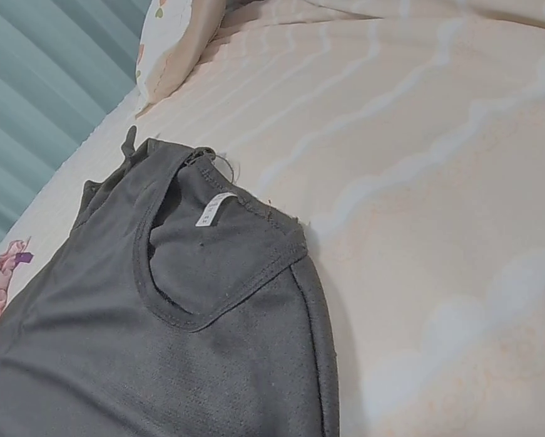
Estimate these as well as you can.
If I'm looking through this camera, how far away is the spot at 207,33?
Answer: 63.2 centimetres
How far is the spot at 306,380 from where the picture was taken?
Answer: 10.5 centimetres
Depth of the spot at 440,309 from the viewer?
Answer: 9.9 centimetres
How distant is the spot at 350,100 from the spot at 358,237?
Answer: 13.4 centimetres
